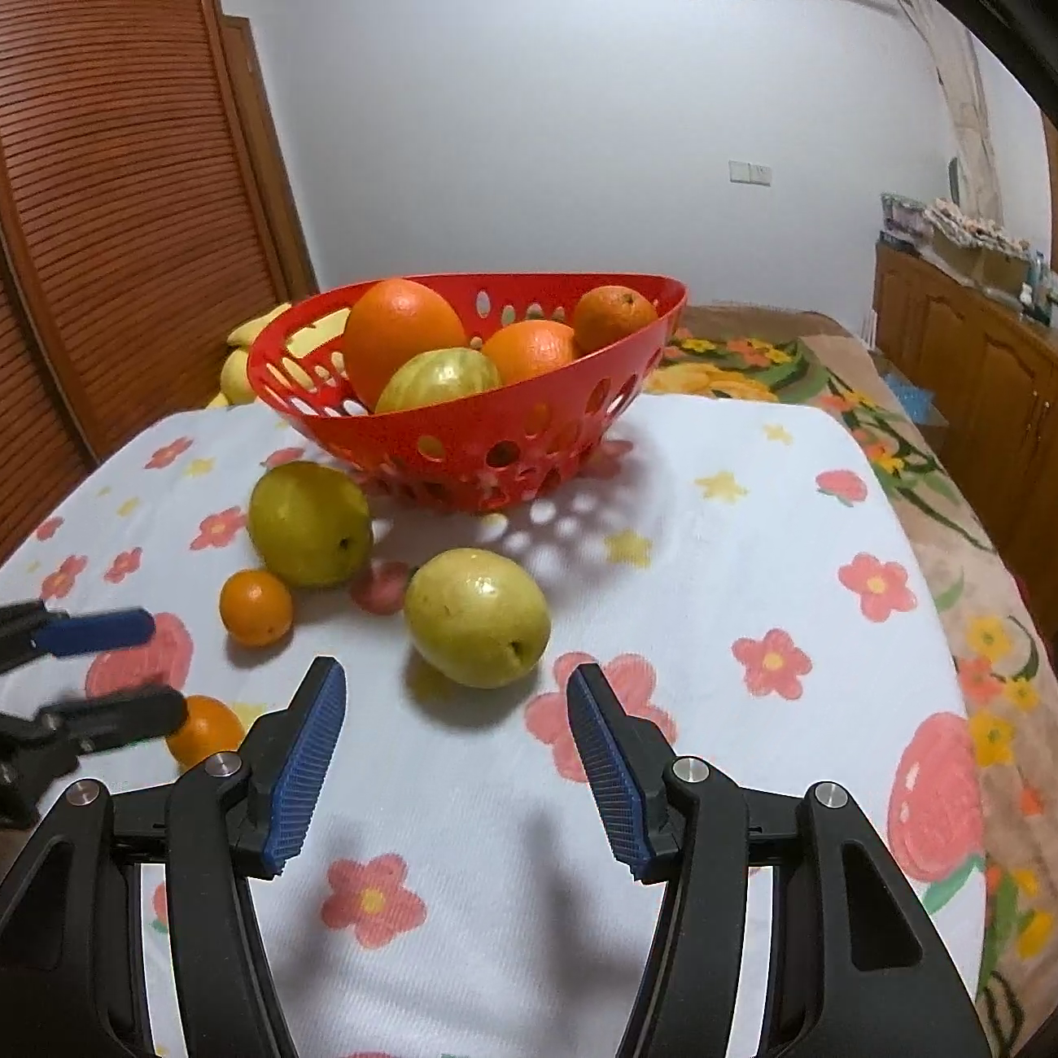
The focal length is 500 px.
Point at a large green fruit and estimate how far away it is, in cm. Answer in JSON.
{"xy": [308, 525], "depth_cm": 20.7}
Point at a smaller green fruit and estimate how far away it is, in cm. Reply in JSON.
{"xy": [475, 615], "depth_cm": 16.0}
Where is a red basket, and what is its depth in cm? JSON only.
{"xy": [574, 406], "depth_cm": 18.4}
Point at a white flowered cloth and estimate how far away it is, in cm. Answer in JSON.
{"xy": [753, 570], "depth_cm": 20.2}
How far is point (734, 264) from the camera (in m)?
1.56
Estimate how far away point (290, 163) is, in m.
1.72
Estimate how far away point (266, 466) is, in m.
0.35
